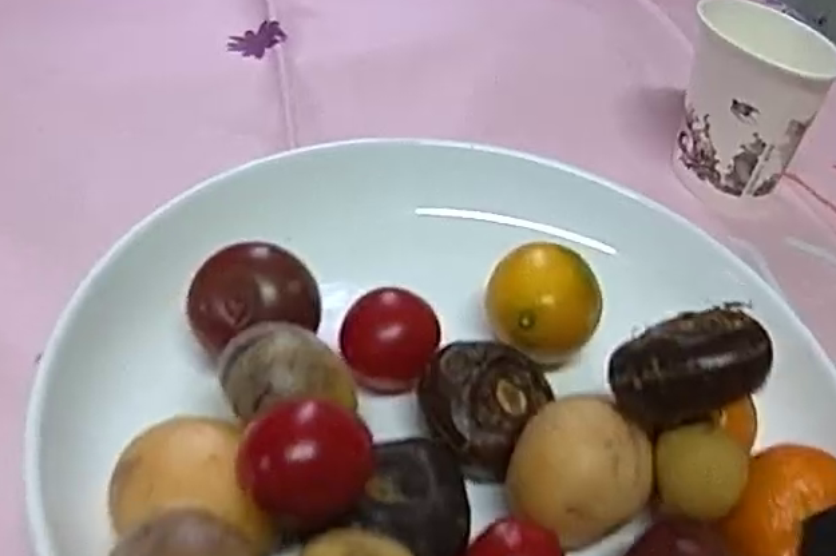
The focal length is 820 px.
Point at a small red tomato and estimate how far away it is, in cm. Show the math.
Pixel: (387, 332)
Edges: (346, 314), (427, 363)
Span in the image = √((427 − 346)² + (363 − 314)²) = 95 px
Real span ≈ 2.8 cm
Depth = focal length × real span ÷ span in the image = 820 × 2.8 ÷ 95 = 24.2 cm
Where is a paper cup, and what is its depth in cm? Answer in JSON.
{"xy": [759, 78], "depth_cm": 28.6}
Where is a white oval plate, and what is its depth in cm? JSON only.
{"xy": [424, 217], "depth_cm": 29.9}
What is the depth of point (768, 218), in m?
0.332
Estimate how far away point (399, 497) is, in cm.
20.3
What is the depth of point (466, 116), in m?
0.356
